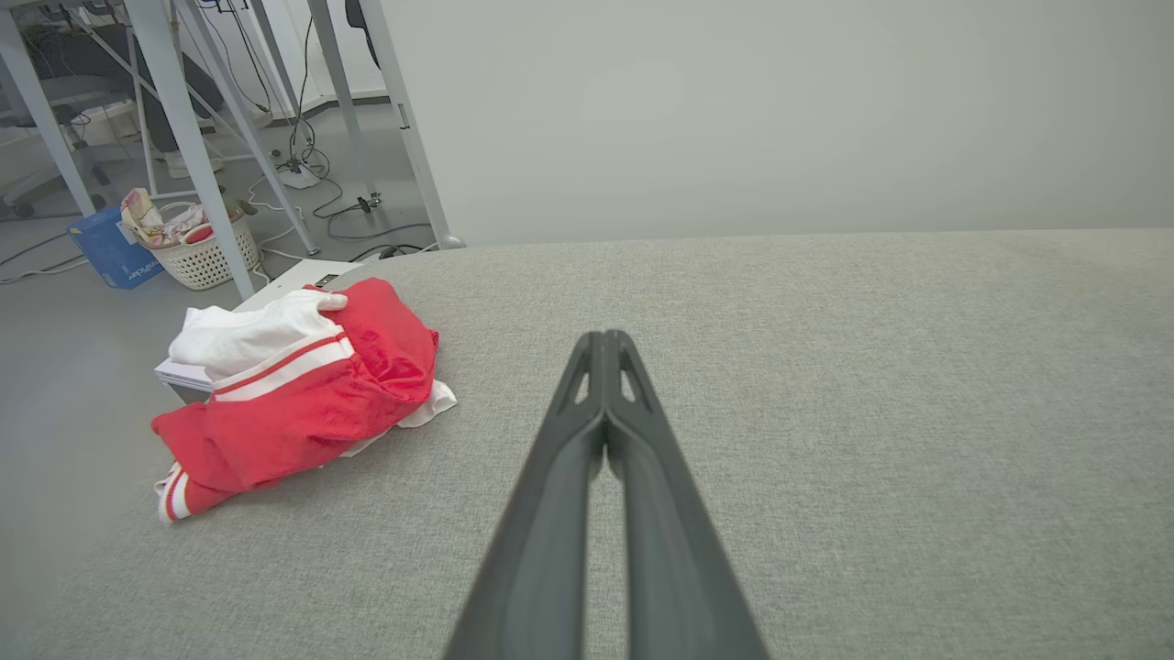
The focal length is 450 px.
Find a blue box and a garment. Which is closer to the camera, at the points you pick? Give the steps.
Blue box: pixel (124, 262), depth ~ 119.4 cm
Garment: pixel (319, 392), depth ~ 23.6 cm
Depths: 23.6 < 119.4
Closer: garment
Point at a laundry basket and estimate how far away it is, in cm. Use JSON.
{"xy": [193, 262], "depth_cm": 113.7}
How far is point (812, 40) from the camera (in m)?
0.516
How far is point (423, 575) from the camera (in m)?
0.216
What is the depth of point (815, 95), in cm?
55.2
